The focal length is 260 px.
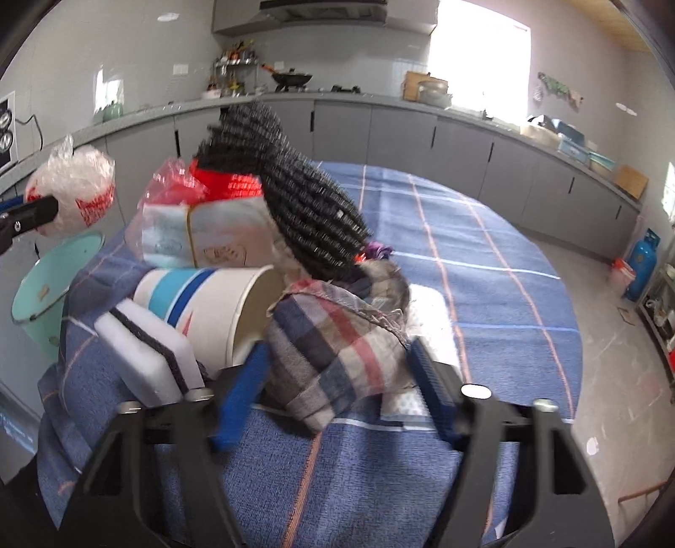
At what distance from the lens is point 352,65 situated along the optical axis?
5.431ft

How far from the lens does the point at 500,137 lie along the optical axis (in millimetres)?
1341

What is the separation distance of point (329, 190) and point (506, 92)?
2.583 metres

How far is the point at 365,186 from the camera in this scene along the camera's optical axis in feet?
1.363

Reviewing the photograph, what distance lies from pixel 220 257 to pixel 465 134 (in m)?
1.835

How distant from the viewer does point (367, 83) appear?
5.695 feet

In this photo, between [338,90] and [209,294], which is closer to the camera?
[209,294]

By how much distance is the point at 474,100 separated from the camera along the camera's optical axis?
5.332 ft

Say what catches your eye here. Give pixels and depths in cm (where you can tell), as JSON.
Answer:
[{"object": "plaid cloth", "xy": [338, 350], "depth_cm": 10.6}, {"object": "blue checked tablecloth", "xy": [485, 261], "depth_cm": 25.9}, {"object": "white sponge", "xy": [148, 354], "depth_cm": 7.9}, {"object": "paper cup", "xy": [211, 304], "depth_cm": 11.3}, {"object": "mint-green bin", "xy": [51, 283]}, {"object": "tied paper packet", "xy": [203, 236], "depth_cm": 14.8}]

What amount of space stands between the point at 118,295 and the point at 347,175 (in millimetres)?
405

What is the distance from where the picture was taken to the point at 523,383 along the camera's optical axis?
135 mm

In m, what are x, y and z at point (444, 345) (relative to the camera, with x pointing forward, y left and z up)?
(0.147, -0.068, -0.042)

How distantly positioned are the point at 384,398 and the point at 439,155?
5.929ft

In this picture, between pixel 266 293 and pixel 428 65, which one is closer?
pixel 266 293

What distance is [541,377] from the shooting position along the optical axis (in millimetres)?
137

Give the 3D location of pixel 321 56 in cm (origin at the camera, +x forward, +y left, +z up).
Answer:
(162.7, 10.4, 187.5)

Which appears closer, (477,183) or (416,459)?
(416,459)

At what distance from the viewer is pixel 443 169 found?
1.595m
